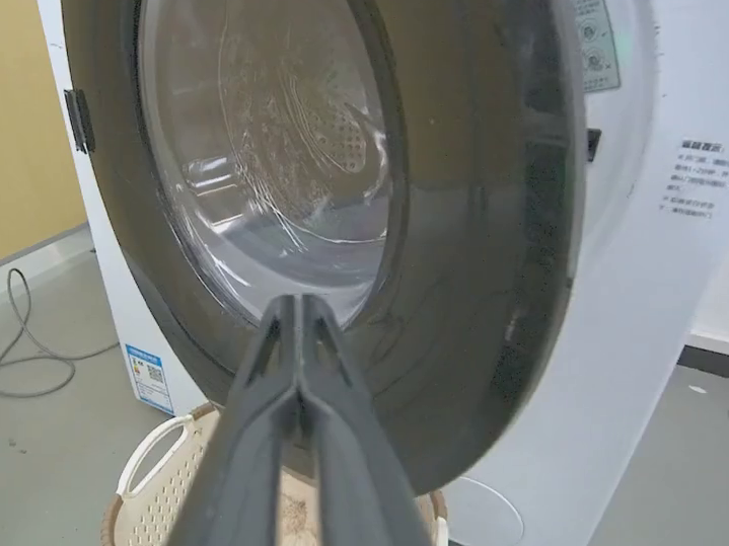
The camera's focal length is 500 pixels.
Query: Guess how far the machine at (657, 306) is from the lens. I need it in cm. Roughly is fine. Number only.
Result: 37
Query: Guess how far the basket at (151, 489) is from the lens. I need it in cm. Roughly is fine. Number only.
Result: 50
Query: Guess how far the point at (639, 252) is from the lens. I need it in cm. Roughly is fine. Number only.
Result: 36
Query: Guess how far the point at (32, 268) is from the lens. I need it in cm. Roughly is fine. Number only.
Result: 109
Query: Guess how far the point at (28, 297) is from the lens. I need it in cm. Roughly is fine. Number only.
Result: 104
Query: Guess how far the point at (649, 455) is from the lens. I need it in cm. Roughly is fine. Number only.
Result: 75
